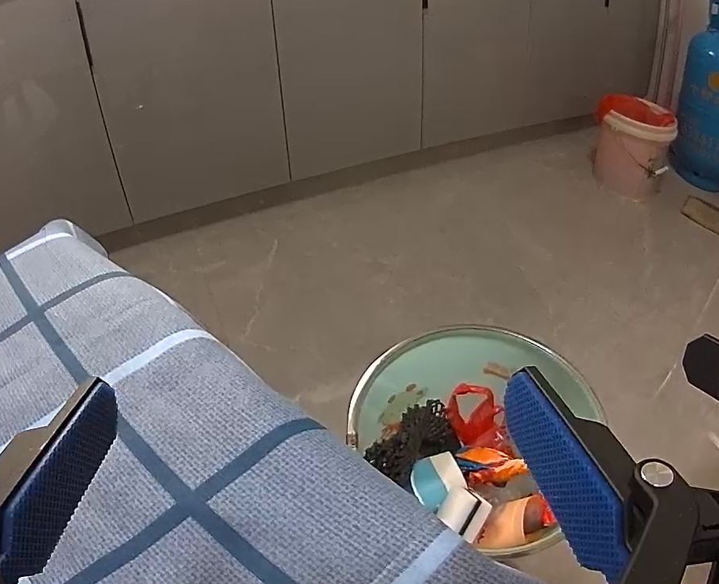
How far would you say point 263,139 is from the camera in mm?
1148

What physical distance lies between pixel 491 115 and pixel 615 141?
40.5cm

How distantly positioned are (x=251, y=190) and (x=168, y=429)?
1.041 metres

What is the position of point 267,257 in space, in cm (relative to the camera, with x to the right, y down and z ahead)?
(-22.1, -8.3, 115.9)

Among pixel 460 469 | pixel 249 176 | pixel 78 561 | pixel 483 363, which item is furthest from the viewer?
pixel 249 176

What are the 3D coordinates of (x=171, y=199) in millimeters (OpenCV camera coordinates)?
(-464, -225, 1133)

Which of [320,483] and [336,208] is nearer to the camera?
[320,483]

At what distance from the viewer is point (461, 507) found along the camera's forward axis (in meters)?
0.366

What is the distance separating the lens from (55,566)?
0.186 meters

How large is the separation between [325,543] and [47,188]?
1.086m

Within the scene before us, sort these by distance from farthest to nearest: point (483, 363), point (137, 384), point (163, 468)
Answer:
point (483, 363) > point (137, 384) > point (163, 468)

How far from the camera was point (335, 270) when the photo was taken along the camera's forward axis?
1127mm

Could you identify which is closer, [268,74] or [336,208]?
[268,74]

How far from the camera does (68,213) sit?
1019mm

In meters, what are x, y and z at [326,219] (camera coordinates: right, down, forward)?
(-0.085, -0.190, 1.266)

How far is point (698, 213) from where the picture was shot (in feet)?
4.214

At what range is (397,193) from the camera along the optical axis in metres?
1.357

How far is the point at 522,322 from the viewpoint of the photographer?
100.1cm

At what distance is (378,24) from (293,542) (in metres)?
1.168

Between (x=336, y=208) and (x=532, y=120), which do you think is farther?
(x=532, y=120)

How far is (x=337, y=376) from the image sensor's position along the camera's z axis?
90.7 centimetres

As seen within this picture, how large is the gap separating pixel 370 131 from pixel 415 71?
20.8cm

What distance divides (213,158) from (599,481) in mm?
1171
